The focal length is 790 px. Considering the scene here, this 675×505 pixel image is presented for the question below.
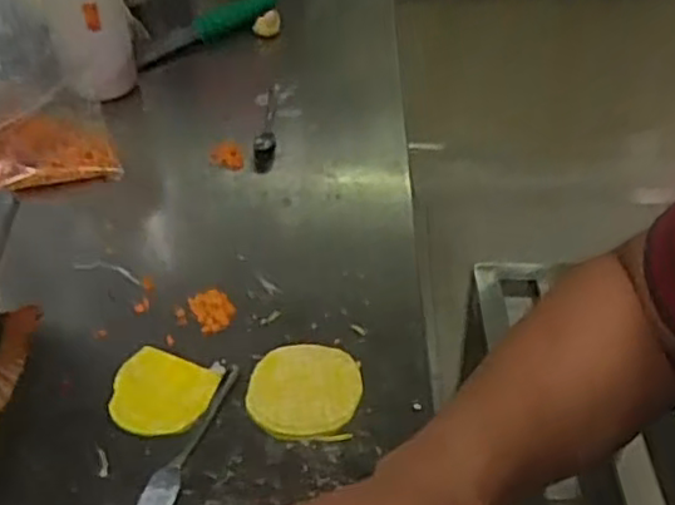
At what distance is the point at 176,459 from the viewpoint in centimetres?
45.6

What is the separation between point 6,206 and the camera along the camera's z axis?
1.782 feet

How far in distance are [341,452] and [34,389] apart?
20.6 cm

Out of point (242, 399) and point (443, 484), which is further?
point (242, 399)

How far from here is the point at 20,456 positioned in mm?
467

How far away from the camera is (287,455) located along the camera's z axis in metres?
0.462

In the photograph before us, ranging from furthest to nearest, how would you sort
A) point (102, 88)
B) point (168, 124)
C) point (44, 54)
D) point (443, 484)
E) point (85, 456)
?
point (168, 124) > point (102, 88) > point (44, 54) > point (85, 456) > point (443, 484)

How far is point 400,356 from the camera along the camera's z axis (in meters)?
0.530

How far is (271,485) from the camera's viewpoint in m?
0.449

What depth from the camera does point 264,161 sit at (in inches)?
29.06

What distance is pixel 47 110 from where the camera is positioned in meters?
0.726

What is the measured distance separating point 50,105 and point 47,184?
0.266 ft

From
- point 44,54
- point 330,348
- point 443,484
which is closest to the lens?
point 443,484

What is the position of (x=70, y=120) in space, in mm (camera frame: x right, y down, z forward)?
(-237, -115, 728)

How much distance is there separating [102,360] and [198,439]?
0.103 meters

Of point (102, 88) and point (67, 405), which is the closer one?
point (67, 405)

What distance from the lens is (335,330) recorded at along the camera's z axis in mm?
543

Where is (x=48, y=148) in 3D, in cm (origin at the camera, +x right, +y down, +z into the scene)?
(-25.1, -8.8, 70.8)

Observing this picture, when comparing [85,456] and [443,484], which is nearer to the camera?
[443,484]

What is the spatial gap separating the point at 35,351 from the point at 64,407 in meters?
0.053

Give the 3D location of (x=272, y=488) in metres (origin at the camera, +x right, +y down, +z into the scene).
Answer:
(-0.038, 0.137, 0.448)

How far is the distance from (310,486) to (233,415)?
0.071m

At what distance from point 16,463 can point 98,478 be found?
0.056 metres
